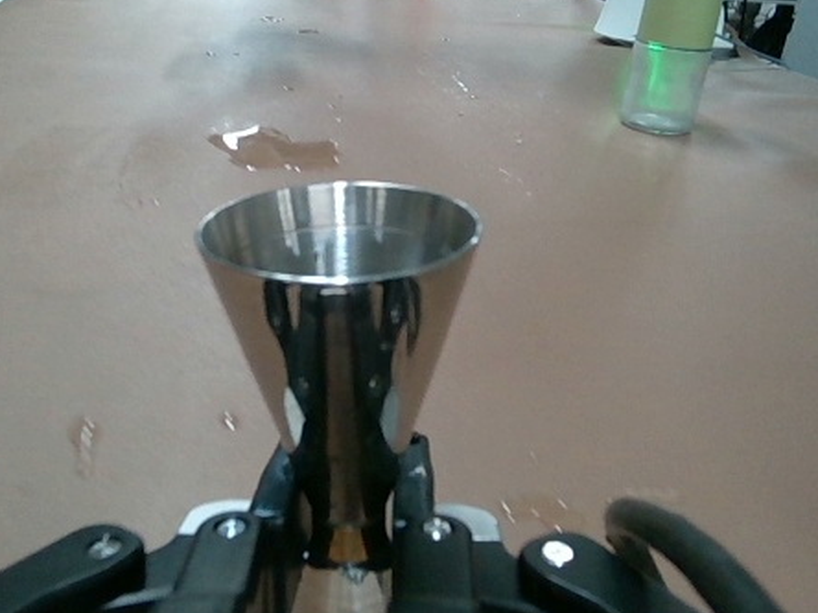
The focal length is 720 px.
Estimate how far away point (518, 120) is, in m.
0.712
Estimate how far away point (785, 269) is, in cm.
44.9
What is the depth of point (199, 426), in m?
0.283
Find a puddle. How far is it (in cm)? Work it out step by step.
Pixel: (271, 146)
Edges: (216, 148), (336, 148)
Span in the image = 336 - 216 = 120 px
Real span: about 9.7 cm
Depth = focal length * real span / span in the image = 720 * 9.7 / 120 = 58.2 cm
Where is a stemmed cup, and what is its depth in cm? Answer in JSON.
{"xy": [338, 315], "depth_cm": 10.8}
